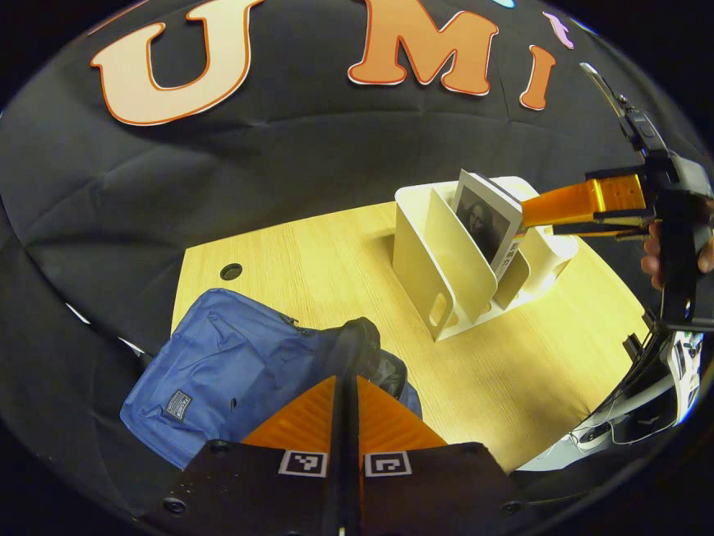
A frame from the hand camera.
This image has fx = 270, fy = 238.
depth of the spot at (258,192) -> 50.5cm
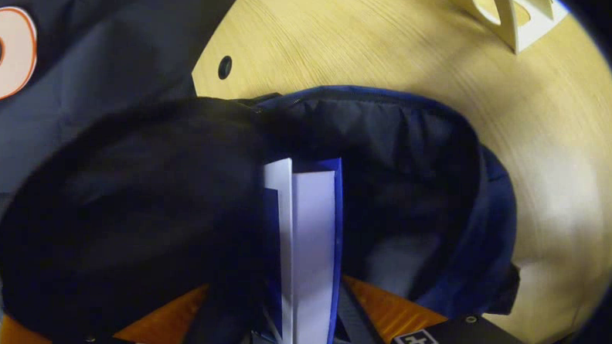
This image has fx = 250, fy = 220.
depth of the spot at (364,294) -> 11.8cm
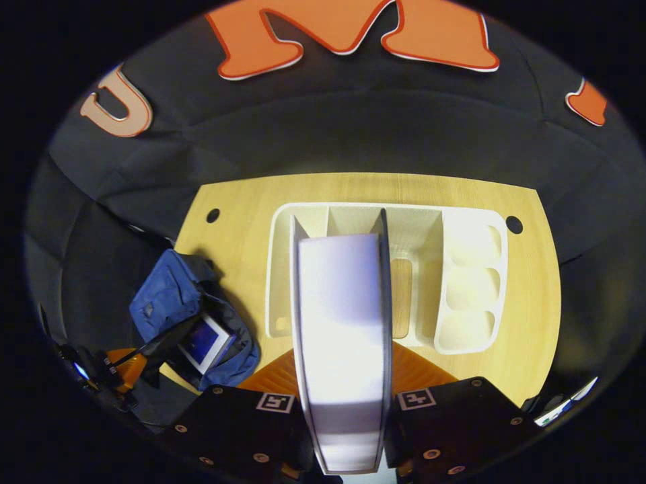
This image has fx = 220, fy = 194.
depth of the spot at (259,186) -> 59.0cm
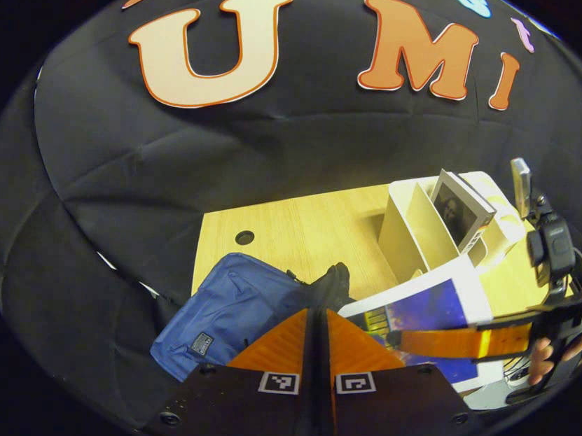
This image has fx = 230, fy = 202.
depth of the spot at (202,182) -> 54.1cm
